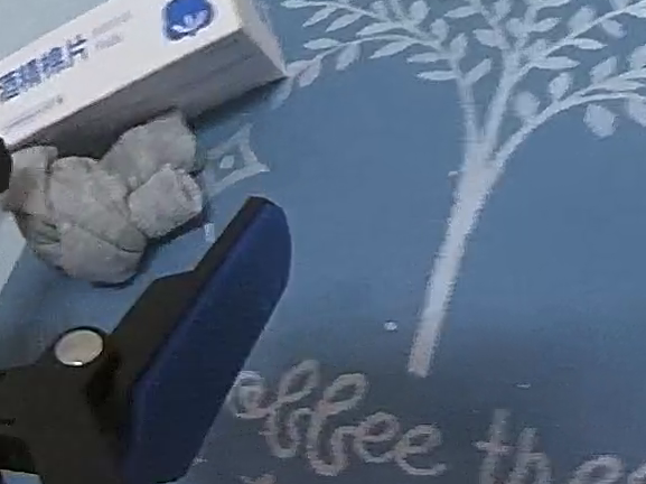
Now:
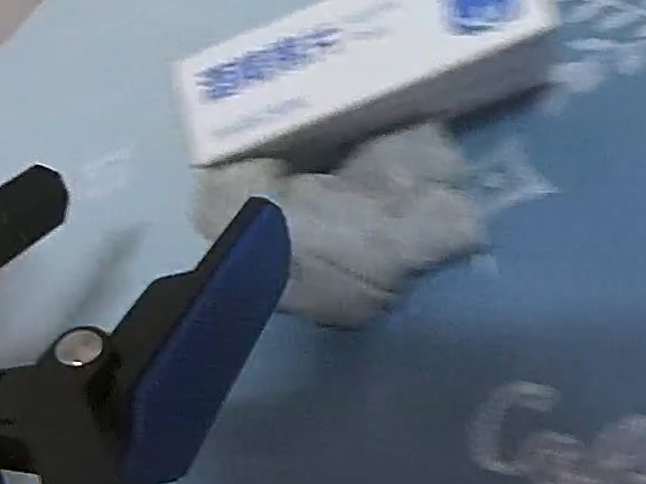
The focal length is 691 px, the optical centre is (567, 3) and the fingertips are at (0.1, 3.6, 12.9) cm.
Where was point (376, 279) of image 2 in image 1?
[119, 242]
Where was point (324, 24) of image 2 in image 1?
[79, 34]
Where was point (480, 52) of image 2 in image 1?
[183, 54]
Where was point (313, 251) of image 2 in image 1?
[68, 217]
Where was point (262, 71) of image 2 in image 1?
[37, 75]
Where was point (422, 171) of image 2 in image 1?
[160, 155]
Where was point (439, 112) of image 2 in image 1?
[179, 106]
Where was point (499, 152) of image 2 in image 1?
[234, 139]
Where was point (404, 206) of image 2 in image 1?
[139, 182]
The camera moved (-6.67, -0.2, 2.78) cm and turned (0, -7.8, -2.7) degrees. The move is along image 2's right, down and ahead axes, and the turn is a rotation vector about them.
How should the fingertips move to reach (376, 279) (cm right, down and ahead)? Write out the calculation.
In image 1: (119, 242)
Lens distortion: too large to triangulate
Depth by eye: about 15.0 cm
Right of the camera: about -4.5 cm
Down from the camera: about 6.5 cm
From the fingertips = (right, down, depth) - fingertips = (-4.5, 6.5, 15.0) - (0.1, 3.6, 12.9) = (-4.6, 2.9, 2.1) cm
Between the fingers? no
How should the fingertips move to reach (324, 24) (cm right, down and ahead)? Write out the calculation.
In image 1: (79, 34)
Lens distortion: too large to triangulate
Depth by eye: about 16.9 cm
Right of the camera: about -6.2 cm
Down from the camera: about 0.5 cm
From the fingertips = (right, down, depth) - fingertips = (-6.2, 0.5, 16.9) - (0.1, 3.6, 12.9) = (-6.3, -3.1, 4.0) cm
Between the fingers? no
